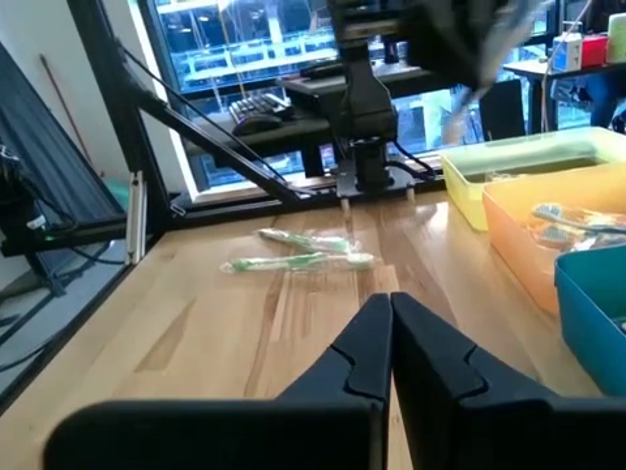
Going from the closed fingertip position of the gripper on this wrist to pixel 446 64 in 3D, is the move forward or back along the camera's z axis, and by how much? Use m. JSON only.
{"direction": "forward", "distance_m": 0.209}

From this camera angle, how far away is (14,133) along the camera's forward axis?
258.7 centimetres

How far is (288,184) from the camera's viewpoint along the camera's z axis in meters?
0.723

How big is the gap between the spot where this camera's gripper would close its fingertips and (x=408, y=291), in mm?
339

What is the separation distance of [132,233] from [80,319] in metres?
0.179

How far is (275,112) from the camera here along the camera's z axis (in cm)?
113.1

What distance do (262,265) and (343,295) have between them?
0.136m

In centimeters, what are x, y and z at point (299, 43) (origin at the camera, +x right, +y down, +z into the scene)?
(-9.9, -147.9, 328.7)

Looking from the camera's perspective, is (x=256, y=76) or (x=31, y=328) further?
(x=256, y=76)

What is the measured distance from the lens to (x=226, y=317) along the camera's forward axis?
0.458 metres

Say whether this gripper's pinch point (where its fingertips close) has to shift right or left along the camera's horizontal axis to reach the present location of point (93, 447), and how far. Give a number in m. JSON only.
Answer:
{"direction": "left", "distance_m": 0.040}

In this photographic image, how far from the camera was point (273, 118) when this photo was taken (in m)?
1.081

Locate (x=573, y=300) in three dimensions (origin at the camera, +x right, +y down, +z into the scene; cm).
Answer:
(19.0, 4.8, 29.1)

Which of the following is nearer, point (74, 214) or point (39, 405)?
point (39, 405)

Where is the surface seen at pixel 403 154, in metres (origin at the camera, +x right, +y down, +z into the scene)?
(0.164, -0.144, 0.747)

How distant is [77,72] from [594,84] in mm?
3527

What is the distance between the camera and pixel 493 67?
313mm

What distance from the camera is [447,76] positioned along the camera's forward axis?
1.052ft

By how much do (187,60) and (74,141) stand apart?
3.387 feet

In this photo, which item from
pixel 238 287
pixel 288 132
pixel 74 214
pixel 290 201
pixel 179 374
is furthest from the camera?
pixel 74 214

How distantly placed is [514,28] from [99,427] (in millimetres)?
400

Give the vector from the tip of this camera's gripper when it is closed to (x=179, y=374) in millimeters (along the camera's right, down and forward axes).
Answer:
(-139, 105, 281)

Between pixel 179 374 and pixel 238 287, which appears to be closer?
pixel 179 374

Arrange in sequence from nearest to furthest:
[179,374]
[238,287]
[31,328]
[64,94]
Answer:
[179,374] < [238,287] < [31,328] < [64,94]

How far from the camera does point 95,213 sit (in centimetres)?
304.4

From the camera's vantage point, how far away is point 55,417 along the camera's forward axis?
371 millimetres

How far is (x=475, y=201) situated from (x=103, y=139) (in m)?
3.315
